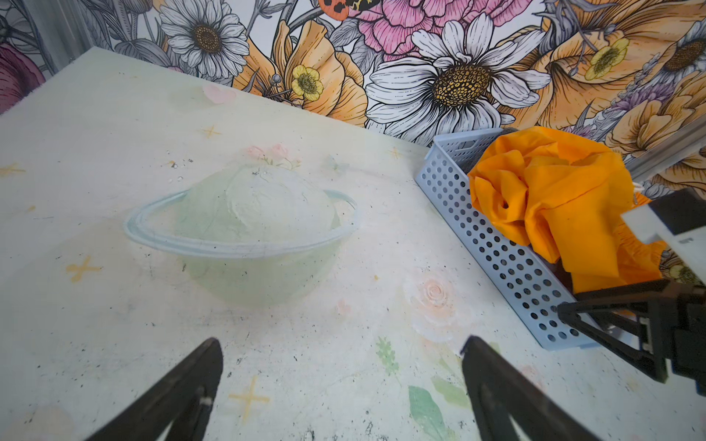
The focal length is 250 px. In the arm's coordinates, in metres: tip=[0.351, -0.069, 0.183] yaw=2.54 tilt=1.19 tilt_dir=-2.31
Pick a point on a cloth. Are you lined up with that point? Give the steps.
Cloth: pixel (550, 187)
Spot straight below the gripper: (279, 402)
Offset right in the image ~ 0.264 m
Offset up in the image ~ 0.182 m
Image right, in the arm's axes = (cos(yaw), sin(yaw)) = (cos(2.54), sin(2.54)) = (-0.824, 0.566)
Image up, in the arm's axes = (-sin(yaw), cos(yaw)) = (-0.566, -0.824)
Move = offset right * image right + offset up * image up = 0.264 * (-0.824, 0.566) + 0.182 * (-0.566, -0.824) = (-0.321, -0.001) m
New position = tip + move = (0.351, -0.069) + (-0.321, -0.001) = (0.030, -0.070) m
Distance to move = sqrt((-0.321)**2 + (-0.001)**2) = 0.321 m
Lined up (within 0.02 m)? 0.321 >= 0.02, so no
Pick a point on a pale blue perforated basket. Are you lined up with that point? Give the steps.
Pale blue perforated basket: pixel (530, 288)
Spot straight below the gripper: (279, 402)
Offset right in the image ~ 0.312 m
Offset up in the image ~ 0.117 m
Image right, in the arm's axes = (cos(yaw), sin(yaw)) = (cos(2.54), sin(2.54)) = (-0.824, 0.566)
Image up, in the arm's axes = (-sin(yaw), cos(yaw)) = (-0.566, -0.824)
Move = offset right * image right + offset up * image up = 0.312 * (-0.824, 0.566) + 0.117 * (-0.566, -0.824) = (-0.323, 0.080) m
New position = tip + move = (0.351, -0.069) + (-0.323, 0.080) = (0.028, 0.011) m
Distance to move = sqrt((-0.323)**2 + 0.080**2) = 0.333 m
Lined up (within 0.02 m)? 0.333 >= 0.02, so no
